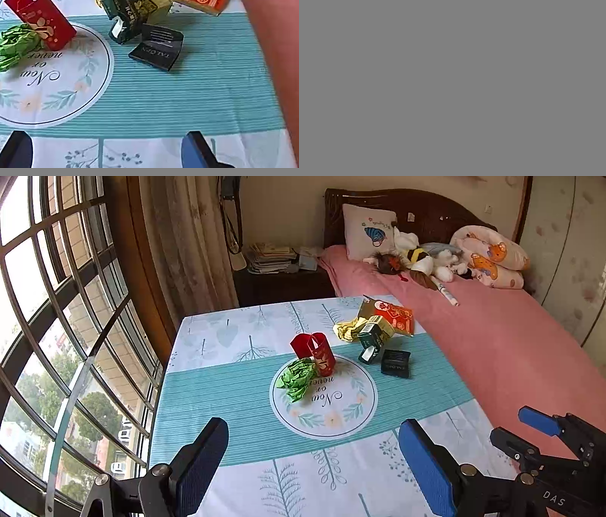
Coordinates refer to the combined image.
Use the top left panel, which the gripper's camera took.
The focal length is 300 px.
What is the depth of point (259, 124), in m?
0.334
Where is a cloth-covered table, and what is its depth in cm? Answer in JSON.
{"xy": [164, 99], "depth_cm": 37.8}
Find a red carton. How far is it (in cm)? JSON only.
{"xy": [43, 22], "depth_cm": 42.4}
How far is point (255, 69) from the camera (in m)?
0.396
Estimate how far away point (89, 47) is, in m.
0.459
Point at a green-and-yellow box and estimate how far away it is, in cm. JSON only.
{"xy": [135, 7], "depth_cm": 42.6}
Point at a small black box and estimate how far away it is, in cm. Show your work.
Pixel: (158, 53)
Edges: (149, 65), (165, 27)
Apparent size = √((165 - 149)² + (65 - 27)²) = 41 px
Real size ≈ 6.1 cm
Depth = focal length · real size / apparent size = 300 · 6.1 / 41 = 44.6 cm
